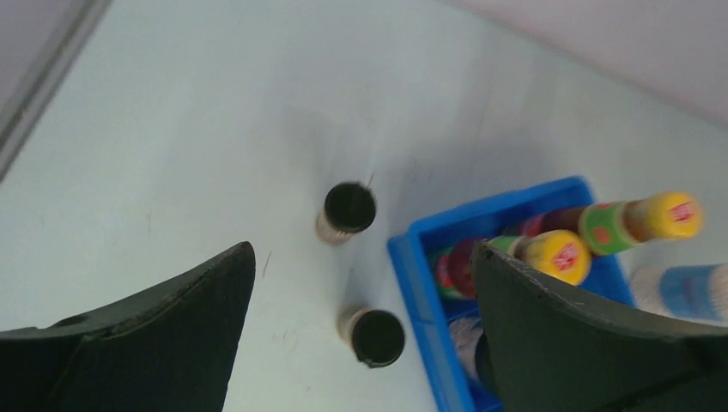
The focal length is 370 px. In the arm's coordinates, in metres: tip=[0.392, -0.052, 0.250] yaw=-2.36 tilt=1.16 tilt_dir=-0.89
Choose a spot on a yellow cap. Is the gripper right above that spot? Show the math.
Yellow cap: at (557, 252)
Spot straight below the gripper: (311, 285)
Error right in the image ≈ 0.124 m
Error up in the image ≈ 0.007 m
Image right, in the arm's axes = (cos(yaw), sin(yaw)) = (cos(-2.36), sin(-2.36)) = (-0.710, -0.704)
Image up, in the arm's axes = (-sin(yaw), cos(yaw)) = (0.704, -0.710)
Move = error right · image right + error up · image up = 0.124 · (-0.710, -0.704) + 0.007 · (0.704, -0.710) = (-0.083, -0.092) m
New position = tip + move = (0.392, -0.052) + (-0.083, -0.092) = (0.309, -0.144) m
Distance to move = √((-0.083)² + (-0.092)²) = 0.124 m
Lined up (within 0.02 m)? 0.124 ≥ 0.02, so no
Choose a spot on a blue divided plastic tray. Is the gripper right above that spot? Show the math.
Blue divided plastic tray: at (517, 201)
Spot straight below the gripper: (311, 285)
Error right in the image ≈ 0.180 m
Error up in the image ≈ 0.072 m
Image right, in the arm's axes = (cos(yaw), sin(yaw)) = (cos(-2.36), sin(-2.36)) = (-0.710, -0.704)
Image up, in the arm's axes = (-sin(yaw), cos(yaw)) = (0.704, -0.710)
Move = error right · image right + error up · image up = 0.180 · (-0.710, -0.704) + 0.072 · (0.704, -0.710) = (-0.077, -0.178) m
New position = tip + move = (0.392, -0.052) + (-0.077, -0.178) = (0.315, -0.230) m
Distance to move = √((-0.077)² + (-0.178)²) = 0.194 m
Lined up (within 0.02 m)? 0.194 ≥ 0.02, so no
